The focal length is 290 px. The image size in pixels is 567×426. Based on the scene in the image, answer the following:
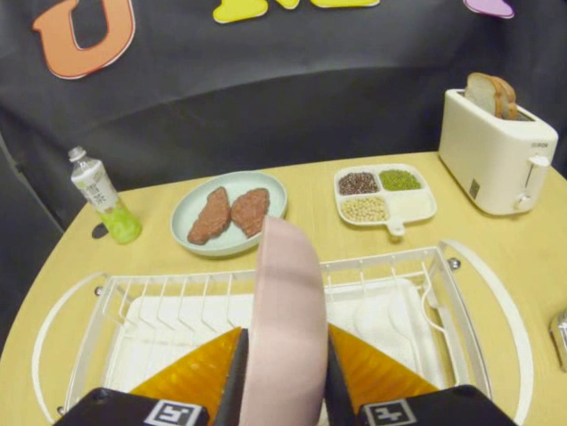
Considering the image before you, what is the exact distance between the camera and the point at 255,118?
57.4 cm

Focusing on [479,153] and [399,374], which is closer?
[399,374]

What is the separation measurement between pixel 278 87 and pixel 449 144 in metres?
0.35

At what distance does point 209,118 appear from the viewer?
22.41 inches

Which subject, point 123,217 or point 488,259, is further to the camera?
point 123,217

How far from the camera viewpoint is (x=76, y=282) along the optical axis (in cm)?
41.9

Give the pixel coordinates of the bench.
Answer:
(535, 247)

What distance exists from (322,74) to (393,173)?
0.27 meters

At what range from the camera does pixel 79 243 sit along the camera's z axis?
1.737ft

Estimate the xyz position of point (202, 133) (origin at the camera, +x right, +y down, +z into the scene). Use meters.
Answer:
(-0.177, -0.201, 0.590)

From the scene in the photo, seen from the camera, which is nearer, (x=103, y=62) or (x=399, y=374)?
(x=399, y=374)

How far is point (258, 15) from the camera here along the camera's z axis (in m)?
0.42

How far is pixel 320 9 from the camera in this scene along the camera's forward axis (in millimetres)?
414

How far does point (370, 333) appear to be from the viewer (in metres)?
0.27

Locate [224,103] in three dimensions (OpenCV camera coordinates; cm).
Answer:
(-12.2, -26.0, 54.8)

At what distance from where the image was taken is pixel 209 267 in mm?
407

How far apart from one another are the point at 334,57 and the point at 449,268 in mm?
488

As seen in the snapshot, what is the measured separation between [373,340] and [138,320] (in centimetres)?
29.6

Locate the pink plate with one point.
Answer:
(287, 337)
